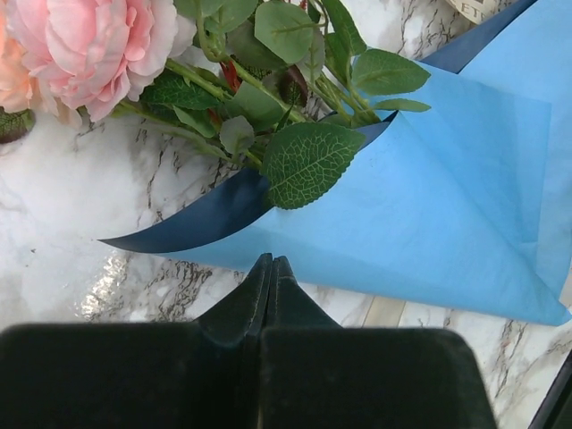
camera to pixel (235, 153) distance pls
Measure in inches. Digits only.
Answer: 7.5
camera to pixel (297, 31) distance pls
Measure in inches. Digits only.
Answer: 7.2
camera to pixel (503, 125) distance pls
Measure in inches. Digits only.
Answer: 9.5
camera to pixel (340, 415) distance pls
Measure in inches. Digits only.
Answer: 1.1
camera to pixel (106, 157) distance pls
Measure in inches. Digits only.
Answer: 8.1
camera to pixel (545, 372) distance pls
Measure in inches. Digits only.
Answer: 14.2
